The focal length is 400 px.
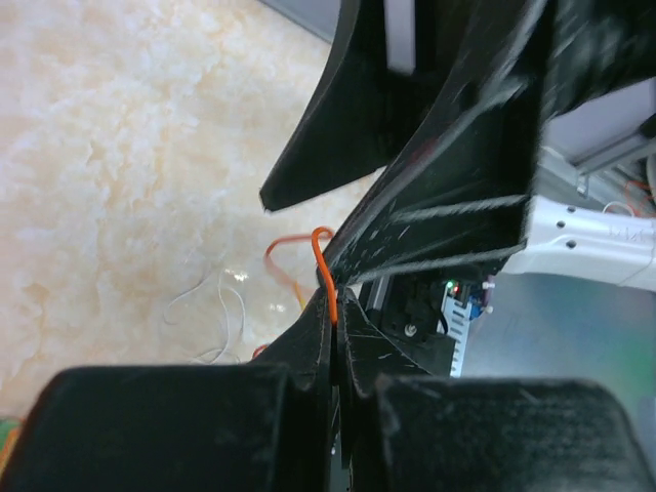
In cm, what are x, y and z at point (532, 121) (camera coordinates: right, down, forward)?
(6.2, -3.9, 12.4)

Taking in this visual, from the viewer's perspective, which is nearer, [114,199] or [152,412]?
[152,412]

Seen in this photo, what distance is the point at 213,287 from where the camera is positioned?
0.39 metres

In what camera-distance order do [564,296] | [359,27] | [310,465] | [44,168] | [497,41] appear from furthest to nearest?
[564,296] → [44,168] → [359,27] → [497,41] → [310,465]

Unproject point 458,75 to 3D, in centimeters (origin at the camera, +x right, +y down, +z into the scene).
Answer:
(3.8, -5.2, 12.2)

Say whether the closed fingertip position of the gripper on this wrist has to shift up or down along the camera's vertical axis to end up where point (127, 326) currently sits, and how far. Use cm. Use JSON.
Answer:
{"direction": "down", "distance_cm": 5.1}

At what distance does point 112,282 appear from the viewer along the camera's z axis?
0.35m

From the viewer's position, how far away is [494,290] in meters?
0.52

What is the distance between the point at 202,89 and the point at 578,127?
549 mm

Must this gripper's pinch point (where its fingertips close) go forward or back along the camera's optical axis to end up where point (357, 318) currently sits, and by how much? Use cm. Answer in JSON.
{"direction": "back", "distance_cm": 3.9}

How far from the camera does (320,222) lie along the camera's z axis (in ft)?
1.49

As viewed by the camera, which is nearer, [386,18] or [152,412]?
[152,412]

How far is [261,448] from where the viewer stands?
0.105 ft

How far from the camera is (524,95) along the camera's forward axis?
12.3cm

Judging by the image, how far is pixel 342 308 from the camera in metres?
0.12

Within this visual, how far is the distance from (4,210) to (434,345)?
43.6 cm

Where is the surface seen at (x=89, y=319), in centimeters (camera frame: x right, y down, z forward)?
(-20.9, 6.2, 34.0)

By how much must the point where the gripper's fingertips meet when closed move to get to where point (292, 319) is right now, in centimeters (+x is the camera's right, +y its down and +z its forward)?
(-4.3, 5.5, 26.2)

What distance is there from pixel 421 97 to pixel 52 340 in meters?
0.34

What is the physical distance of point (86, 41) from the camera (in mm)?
409

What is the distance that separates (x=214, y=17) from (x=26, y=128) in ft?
0.81

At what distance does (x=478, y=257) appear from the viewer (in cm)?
15.4

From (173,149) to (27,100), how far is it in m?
0.13

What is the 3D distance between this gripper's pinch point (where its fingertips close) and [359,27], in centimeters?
11.8

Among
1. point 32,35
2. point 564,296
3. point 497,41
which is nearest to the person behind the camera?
point 497,41

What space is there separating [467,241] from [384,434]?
0.13m

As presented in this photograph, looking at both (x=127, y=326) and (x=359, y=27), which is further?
(x=127, y=326)
